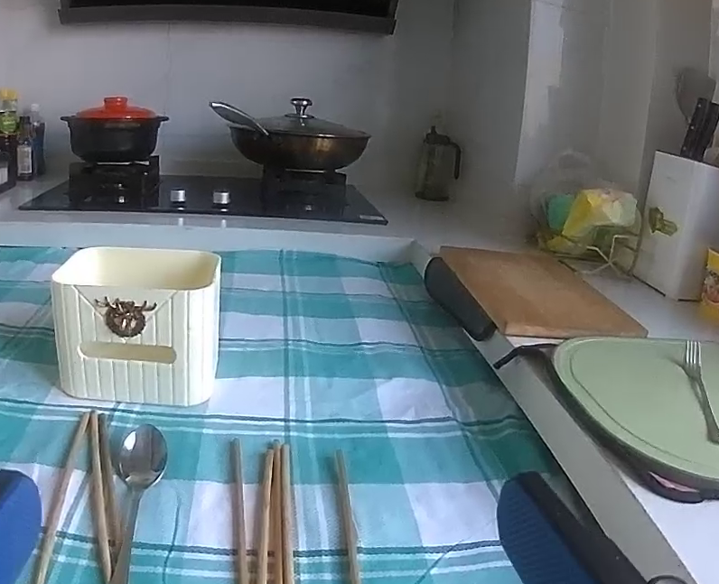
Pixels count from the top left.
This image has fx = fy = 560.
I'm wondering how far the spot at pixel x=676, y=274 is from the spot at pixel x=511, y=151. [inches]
17.0

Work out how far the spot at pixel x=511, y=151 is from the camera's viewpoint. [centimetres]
111.9

